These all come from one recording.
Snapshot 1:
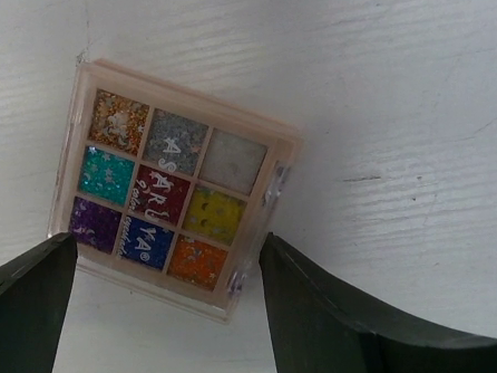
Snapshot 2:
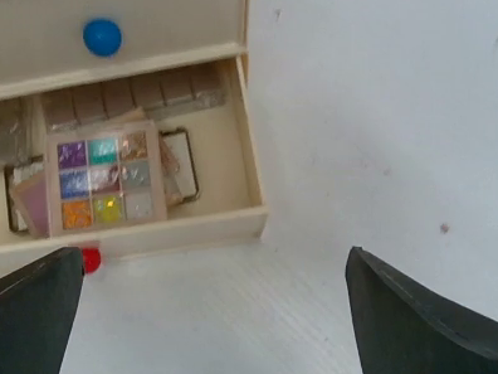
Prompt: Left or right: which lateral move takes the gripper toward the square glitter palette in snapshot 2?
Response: left

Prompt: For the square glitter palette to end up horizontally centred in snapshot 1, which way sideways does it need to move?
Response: right

